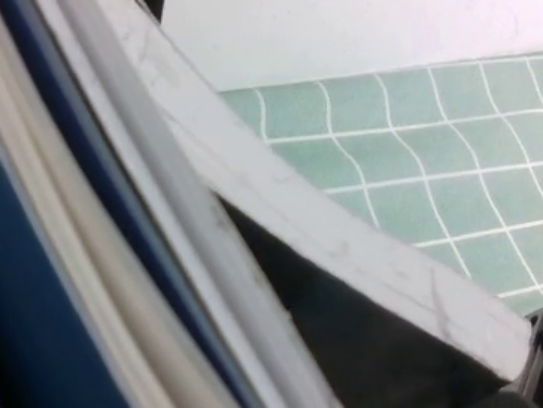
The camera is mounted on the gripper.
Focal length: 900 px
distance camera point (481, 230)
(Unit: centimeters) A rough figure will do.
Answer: Close to 53 cm.
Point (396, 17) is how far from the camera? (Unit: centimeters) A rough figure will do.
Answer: Maybe 58 cm.
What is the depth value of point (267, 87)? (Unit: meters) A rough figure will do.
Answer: Its depth is about 0.51 m.
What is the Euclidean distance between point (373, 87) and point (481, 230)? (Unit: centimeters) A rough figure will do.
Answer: Around 10 cm.
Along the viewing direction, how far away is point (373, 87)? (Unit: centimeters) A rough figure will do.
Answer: Roughly 54 cm from the viewpoint.
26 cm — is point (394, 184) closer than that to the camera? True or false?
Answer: False
